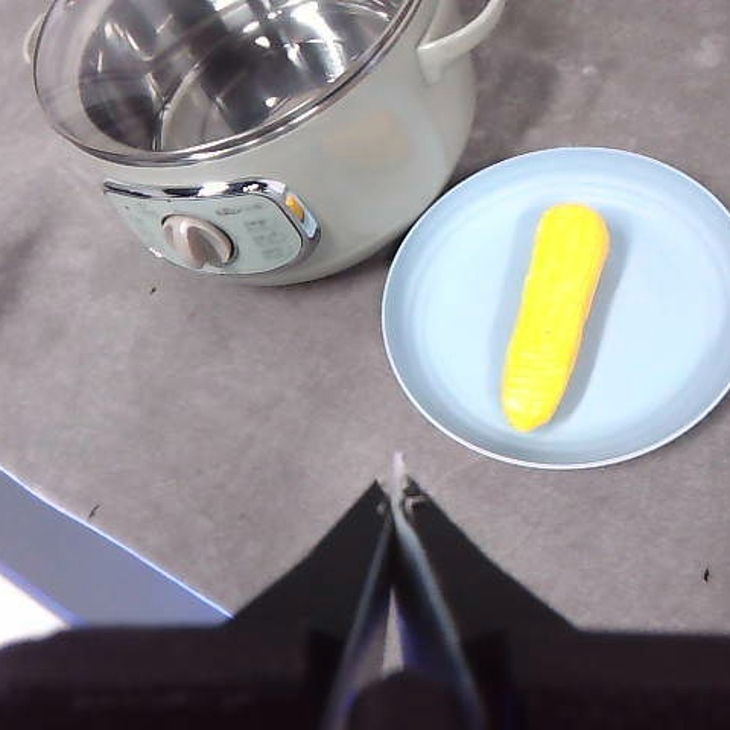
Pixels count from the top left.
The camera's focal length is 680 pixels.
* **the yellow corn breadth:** 3.4 cm
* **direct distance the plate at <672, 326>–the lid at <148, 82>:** 36.3 cm
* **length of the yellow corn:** 12.8 cm
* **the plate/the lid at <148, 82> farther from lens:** The lid
